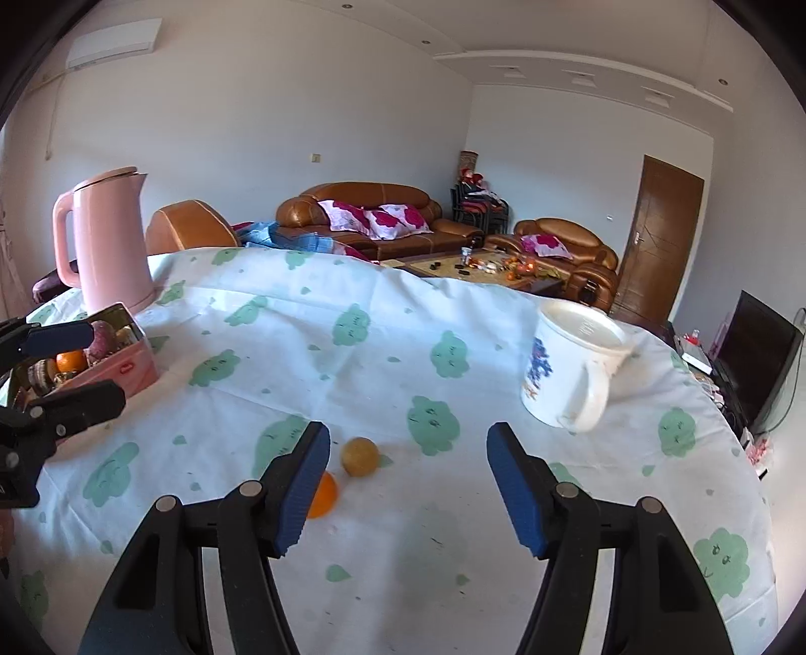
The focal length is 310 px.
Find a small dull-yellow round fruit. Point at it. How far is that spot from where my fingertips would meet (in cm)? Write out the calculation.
Where the fingertips would meet: at (409, 432), depth ≈ 12.9 cm
Small dull-yellow round fruit: at (359, 453), depth ≈ 19.0 cm
Forward = object depth - fingertip depth = 19.0 - 12.9 = 6.1 cm
Right of the fingertips ≈ -3.2 cm
Down from the fingertips ≈ 3.2 cm
Straight-line distance = √(forward² + right² + down²) = √(6.1² + (-3.2)² + 3.2²) = 7.6 cm
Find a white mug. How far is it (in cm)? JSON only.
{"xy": [580, 348], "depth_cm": 21.5}
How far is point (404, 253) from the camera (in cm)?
251.1
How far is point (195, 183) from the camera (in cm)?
175.7
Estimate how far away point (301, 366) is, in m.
0.290
